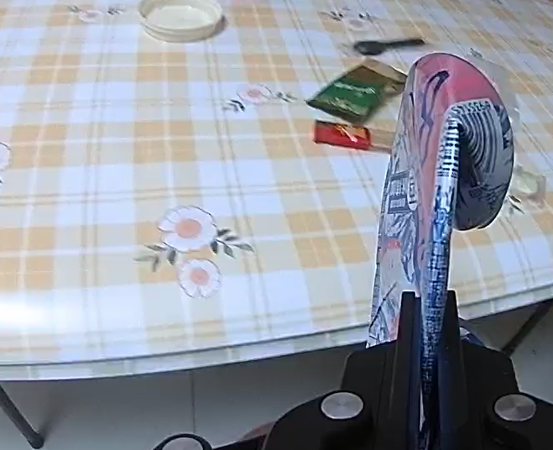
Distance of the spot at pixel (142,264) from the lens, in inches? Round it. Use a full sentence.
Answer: Along the camera's viewing axis, the spot at pixel (142,264) is 13 in out.
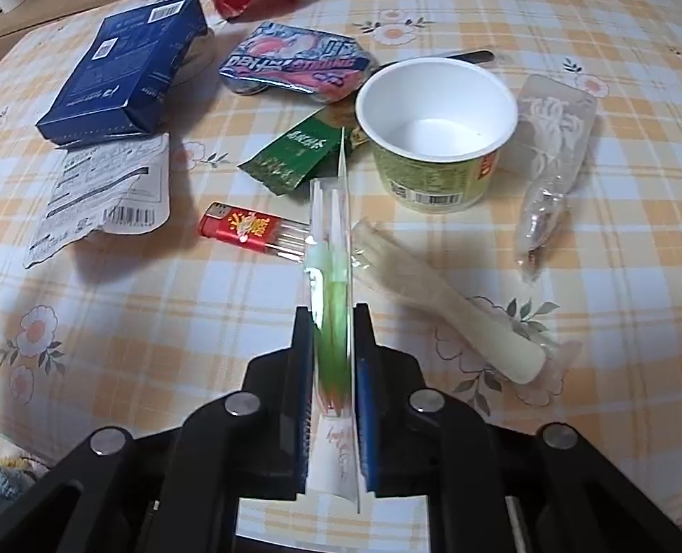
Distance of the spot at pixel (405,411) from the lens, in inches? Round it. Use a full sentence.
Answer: Along the camera's viewing axis, the spot at pixel (405,411) is 3 in out.
